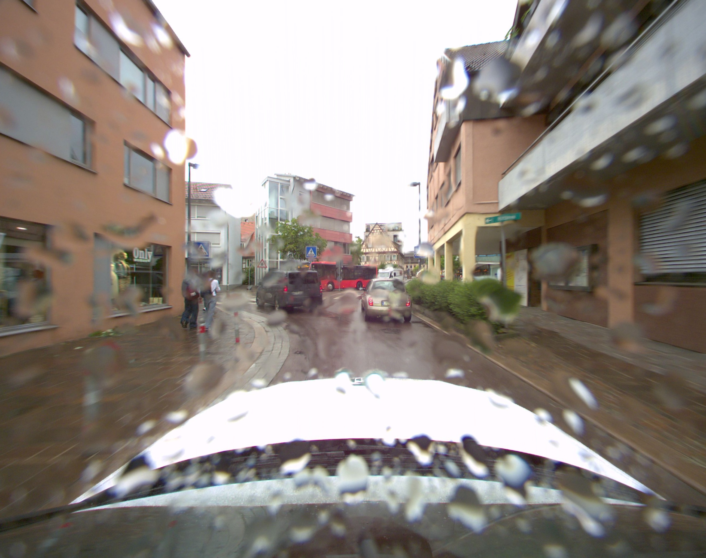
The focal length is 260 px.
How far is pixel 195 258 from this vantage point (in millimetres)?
10621

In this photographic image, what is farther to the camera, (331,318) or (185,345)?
(331,318)

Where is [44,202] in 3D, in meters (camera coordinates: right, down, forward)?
(-6.81, -1.61, 5.73)

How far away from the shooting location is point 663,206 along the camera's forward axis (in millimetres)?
5207

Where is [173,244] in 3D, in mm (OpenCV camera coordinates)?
(-6979, -1227, 9977)

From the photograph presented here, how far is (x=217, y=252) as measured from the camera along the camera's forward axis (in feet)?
35.8

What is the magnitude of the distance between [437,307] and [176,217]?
33.8ft

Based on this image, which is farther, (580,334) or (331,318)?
(331,318)

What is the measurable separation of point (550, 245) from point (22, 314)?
49.5ft

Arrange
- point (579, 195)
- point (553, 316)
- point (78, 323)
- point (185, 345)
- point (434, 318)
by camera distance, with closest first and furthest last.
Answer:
point (185, 345) < point (78, 323) < point (579, 195) < point (553, 316) < point (434, 318)

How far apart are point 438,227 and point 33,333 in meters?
15.8

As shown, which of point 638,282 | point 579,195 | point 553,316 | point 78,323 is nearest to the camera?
point 638,282

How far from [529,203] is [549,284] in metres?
2.69

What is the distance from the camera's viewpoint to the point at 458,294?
717cm

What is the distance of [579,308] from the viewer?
7.44 metres

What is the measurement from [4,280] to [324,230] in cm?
2866

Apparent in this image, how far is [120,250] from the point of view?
8715mm

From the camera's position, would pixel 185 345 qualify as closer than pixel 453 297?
Yes

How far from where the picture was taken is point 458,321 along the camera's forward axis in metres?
7.81

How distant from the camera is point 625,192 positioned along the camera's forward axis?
233 inches

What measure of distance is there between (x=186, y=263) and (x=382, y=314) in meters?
7.95

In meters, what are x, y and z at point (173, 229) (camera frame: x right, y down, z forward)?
(-7.01, -1.79, 10.06)

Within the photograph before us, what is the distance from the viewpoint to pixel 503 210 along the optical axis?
9.32 meters
